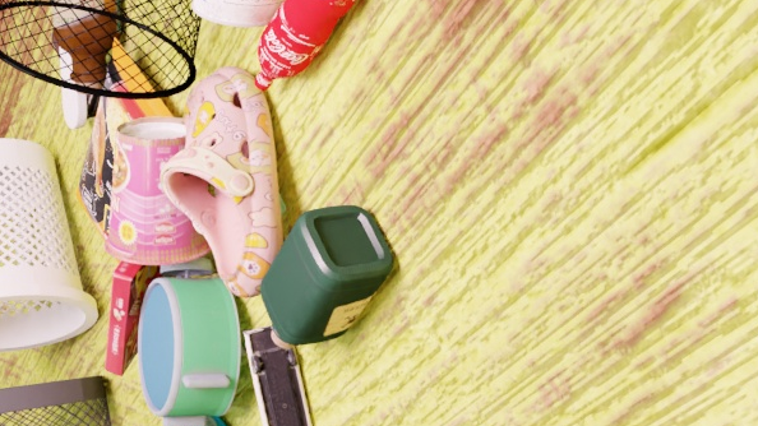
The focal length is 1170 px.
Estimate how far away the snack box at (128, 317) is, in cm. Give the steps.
Endpoints: (139, 265), (108, 372)
True size ≈ 10.5 cm
Size in pixels = √((139 - 108)² + (372 - 265)²) = 111 px
Distance from the camera = focal length · true size / size in pixels = 1170 · 10.5 / 111 = 110.7 cm
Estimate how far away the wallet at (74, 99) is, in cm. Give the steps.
Endpoints: (65, 49), (72, 129)
True size ≈ 8.6 cm
Size in pixels = √((72 - 65)² + (129 - 49)²) = 80 px
Distance from the camera = focal length · true size / size in pixels = 1170 · 8.6 / 80 = 125.8 cm
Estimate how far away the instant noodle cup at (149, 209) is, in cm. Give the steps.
Endpoints: (134, 118), (161, 266)
True size ≈ 13.0 cm
Size in pixels = √((161 - 134)² + (266 - 118)²) = 150 px
Distance from the camera = focal length · true size / size in pixels = 1170 · 13.0 / 150 = 101.4 cm
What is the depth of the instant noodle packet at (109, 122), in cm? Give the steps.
Endpoints: (116, 41), (104, 234)
True size ≈ 19.0 cm
Size in pixels = √((116 - 104)² + (234 - 41)²) = 193 px
Distance from the camera = focal length · true size / size in pixels = 1170 · 19.0 / 193 = 115.2 cm
